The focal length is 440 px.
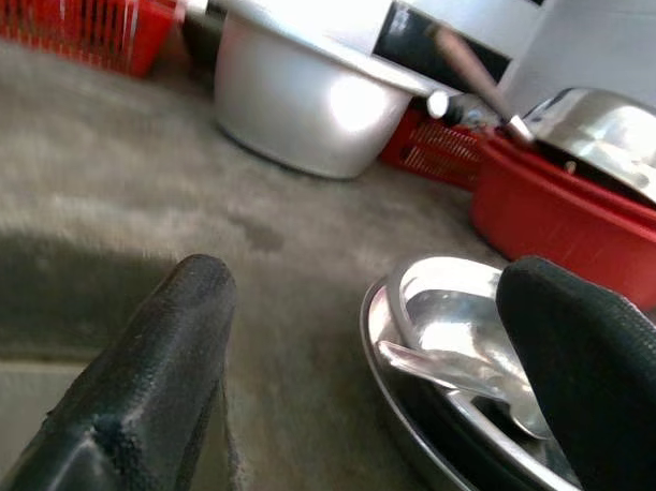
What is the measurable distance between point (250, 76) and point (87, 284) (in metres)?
0.246

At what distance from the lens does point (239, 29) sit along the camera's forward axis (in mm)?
385

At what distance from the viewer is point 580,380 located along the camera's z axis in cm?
7.2

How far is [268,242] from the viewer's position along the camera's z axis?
0.293m

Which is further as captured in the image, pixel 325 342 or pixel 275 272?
pixel 275 272

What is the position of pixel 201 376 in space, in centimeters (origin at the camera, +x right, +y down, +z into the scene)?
(-2.0, 2.1, 7.0)

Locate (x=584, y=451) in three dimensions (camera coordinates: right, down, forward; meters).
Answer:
(0.042, 0.034, 0.072)

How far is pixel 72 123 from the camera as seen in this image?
0.337 m

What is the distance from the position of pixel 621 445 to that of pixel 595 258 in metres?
0.384

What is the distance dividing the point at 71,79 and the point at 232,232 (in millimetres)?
270

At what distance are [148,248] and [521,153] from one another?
340 mm

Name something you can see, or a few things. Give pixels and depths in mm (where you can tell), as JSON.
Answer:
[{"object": "spoon", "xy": [449, 362]}, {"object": "bowls", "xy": [470, 340], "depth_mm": 239}]

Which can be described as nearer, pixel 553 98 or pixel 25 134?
pixel 25 134

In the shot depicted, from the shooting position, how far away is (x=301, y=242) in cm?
31.1

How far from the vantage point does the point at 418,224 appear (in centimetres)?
44.2

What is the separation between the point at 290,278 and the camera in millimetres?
267

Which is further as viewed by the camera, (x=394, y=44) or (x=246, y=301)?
(x=394, y=44)

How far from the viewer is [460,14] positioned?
0.759 m
